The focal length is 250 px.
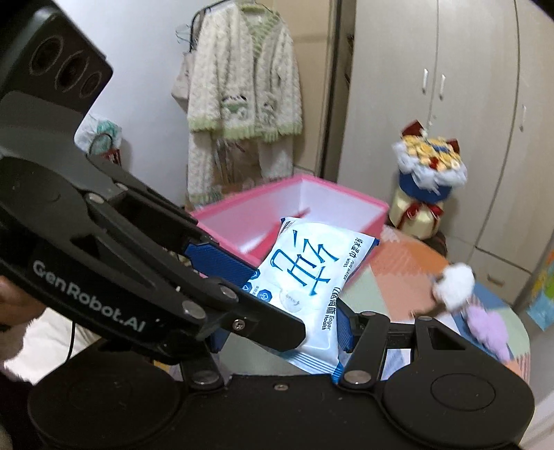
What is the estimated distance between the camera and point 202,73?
0.807 meters

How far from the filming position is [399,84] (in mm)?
799

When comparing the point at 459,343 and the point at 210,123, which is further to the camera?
the point at 210,123

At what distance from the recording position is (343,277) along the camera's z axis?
136 mm

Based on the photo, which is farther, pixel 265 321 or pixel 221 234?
pixel 221 234

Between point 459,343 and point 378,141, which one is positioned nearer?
point 459,343

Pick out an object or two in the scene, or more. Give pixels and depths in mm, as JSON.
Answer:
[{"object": "pack", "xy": [308, 273], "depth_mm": 138}, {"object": "cardigan", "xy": [242, 97], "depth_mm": 934}, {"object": "colourful table", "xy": [398, 256], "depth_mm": 509}, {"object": "white fluffy toy", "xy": [454, 284], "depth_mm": 350}, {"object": "pink box", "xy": [350, 201], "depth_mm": 488}]

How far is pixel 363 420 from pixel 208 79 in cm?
106.6

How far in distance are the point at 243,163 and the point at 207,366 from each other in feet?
5.191

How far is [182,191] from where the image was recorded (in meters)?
1.669

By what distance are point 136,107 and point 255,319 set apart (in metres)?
1.553

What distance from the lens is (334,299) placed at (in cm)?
12.7

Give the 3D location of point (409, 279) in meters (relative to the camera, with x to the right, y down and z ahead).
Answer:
(0.245, 0.068, 0.444)

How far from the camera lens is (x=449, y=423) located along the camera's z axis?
0.112 ft

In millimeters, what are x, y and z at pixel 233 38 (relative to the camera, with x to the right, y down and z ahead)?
(-188, -829, 784)

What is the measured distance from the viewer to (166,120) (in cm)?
134.0

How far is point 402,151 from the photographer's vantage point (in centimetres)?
71.2

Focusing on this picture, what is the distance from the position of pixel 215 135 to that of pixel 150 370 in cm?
109.7
